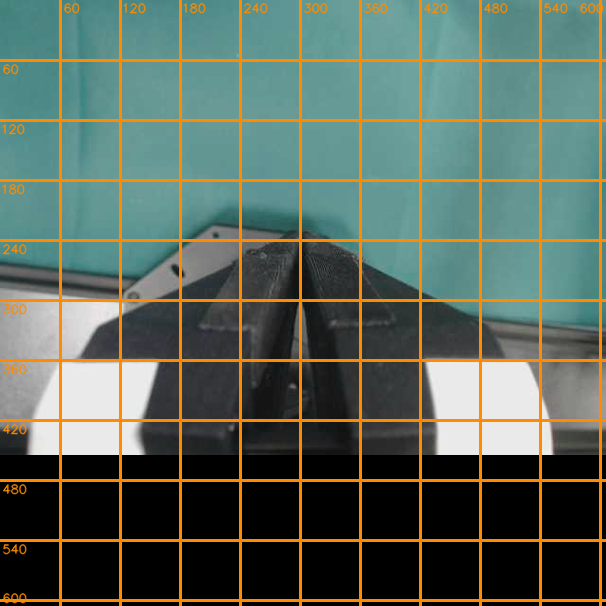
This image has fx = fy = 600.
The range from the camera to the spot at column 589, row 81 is 0.431 m.
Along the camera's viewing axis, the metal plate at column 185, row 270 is 0.451 m out.
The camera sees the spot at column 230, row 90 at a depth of 0.428 m.
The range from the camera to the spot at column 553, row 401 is 0.510 m.
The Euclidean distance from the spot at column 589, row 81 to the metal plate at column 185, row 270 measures 0.325 m.
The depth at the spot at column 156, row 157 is 0.441 m.
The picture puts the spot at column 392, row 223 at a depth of 0.460 m.
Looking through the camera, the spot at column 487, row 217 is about 0.460 m away.
